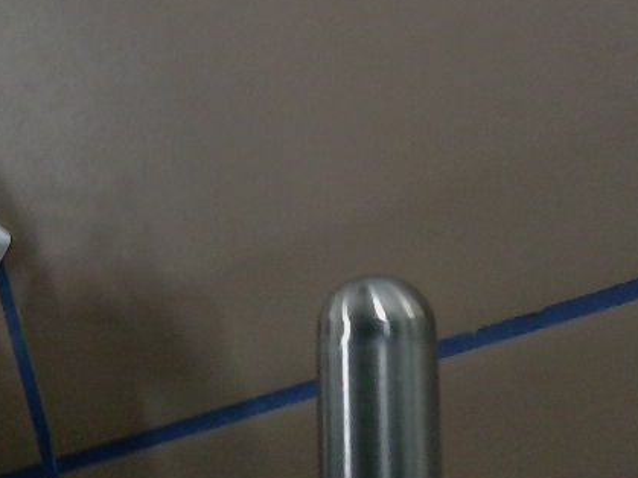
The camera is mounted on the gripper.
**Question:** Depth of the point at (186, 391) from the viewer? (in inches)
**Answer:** About 16.3 inches.

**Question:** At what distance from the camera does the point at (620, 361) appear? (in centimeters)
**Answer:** About 34.2 centimeters.

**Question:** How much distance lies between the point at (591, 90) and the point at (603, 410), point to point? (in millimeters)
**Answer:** About 159 millimeters.

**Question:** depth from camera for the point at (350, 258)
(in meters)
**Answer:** About 0.389 meters.

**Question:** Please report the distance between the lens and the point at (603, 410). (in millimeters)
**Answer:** About 343 millimeters.

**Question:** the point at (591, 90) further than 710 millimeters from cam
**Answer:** Nope.

